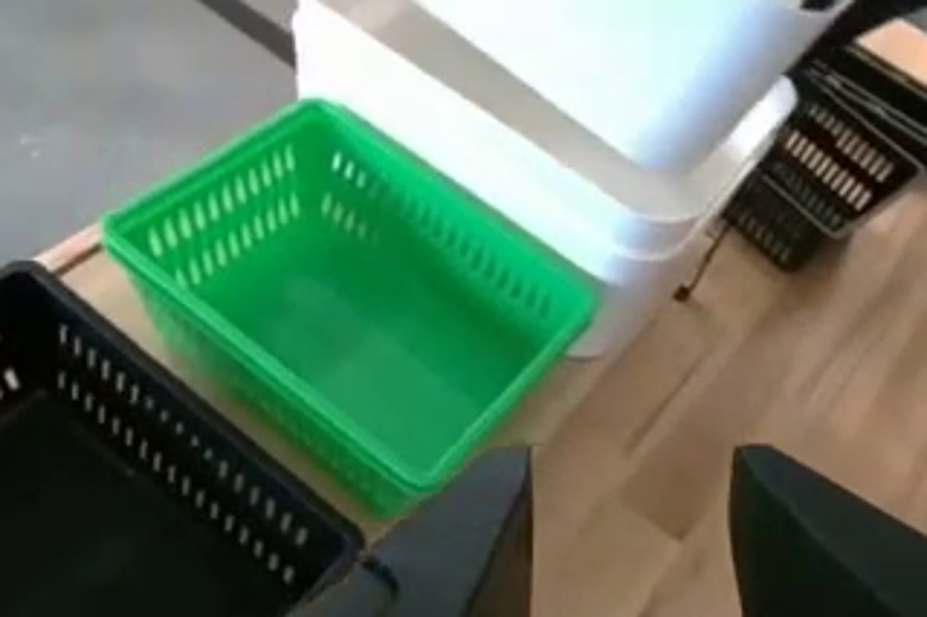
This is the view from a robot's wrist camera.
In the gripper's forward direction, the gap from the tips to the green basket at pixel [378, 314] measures 32cm.
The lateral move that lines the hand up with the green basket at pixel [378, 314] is 10cm to the left.
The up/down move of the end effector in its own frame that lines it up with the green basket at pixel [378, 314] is 9cm down.
